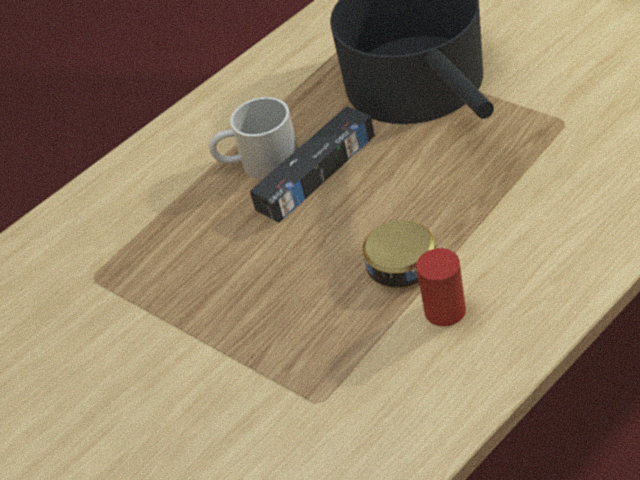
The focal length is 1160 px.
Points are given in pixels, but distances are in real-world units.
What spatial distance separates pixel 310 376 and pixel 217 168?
1.285ft

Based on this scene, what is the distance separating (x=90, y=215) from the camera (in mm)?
1537

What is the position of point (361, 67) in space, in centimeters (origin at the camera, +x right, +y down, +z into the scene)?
(5.4, -22.5, 150.9)

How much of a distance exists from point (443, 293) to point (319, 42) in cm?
59.6

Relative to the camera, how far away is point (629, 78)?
60.67 inches

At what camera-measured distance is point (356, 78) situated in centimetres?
153.5

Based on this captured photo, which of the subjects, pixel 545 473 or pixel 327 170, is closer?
pixel 327 170

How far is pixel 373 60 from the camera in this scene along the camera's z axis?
4.875 feet

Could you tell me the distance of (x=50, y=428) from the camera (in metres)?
1.296

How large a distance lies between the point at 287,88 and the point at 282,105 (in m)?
0.151

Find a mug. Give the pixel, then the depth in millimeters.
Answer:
[263, 146], 1483 millimeters

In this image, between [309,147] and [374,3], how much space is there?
10.52 inches

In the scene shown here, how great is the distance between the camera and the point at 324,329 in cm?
132.6

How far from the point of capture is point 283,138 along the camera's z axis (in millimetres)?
1489

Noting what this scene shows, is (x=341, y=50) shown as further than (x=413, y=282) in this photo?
Yes

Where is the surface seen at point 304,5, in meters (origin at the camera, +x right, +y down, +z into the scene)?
(-0.040, -0.607, 2.991)

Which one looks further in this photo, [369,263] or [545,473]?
[545,473]

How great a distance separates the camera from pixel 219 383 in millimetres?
1299

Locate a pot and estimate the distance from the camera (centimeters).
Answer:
[411, 75], 149.0 centimeters
